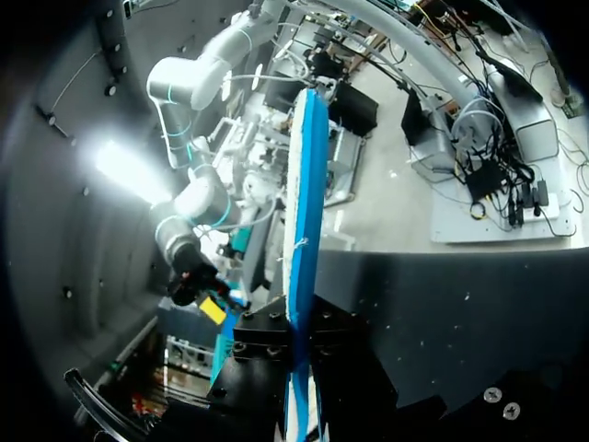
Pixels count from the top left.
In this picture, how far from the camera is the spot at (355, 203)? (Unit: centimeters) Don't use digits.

One hundred seventy-seven centimetres.

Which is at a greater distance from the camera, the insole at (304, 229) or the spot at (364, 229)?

The spot at (364, 229).

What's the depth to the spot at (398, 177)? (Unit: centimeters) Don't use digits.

One hundred twenty-eight centimetres.

